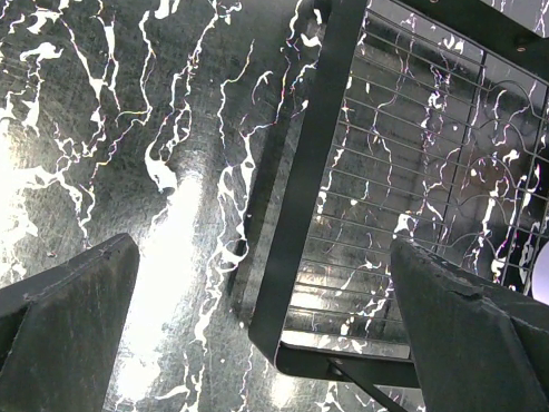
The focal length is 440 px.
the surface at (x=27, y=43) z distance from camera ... 25.5 cm
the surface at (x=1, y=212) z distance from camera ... 26.1 cm
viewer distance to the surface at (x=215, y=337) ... 32.7 cm
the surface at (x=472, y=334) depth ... 9.3 cm
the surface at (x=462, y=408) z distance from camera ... 9.8 cm
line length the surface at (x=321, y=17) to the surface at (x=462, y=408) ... 30.0 cm
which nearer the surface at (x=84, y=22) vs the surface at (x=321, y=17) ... the surface at (x=84, y=22)
